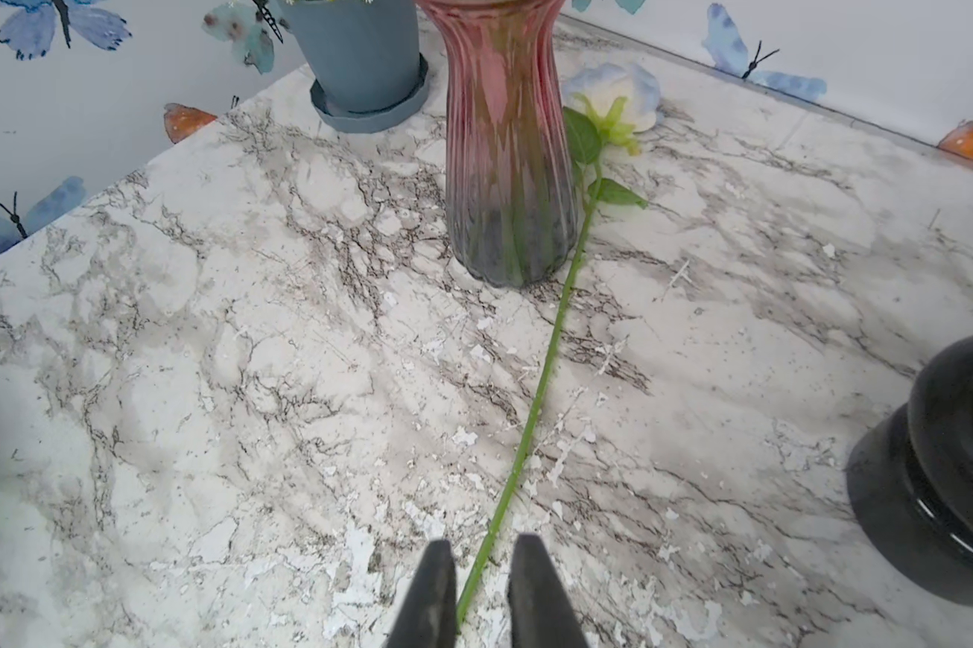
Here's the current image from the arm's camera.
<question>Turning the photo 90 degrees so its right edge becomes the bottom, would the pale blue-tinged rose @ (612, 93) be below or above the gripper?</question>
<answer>Below.</answer>
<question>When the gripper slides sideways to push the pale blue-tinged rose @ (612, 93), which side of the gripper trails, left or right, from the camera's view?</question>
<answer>Left.</answer>
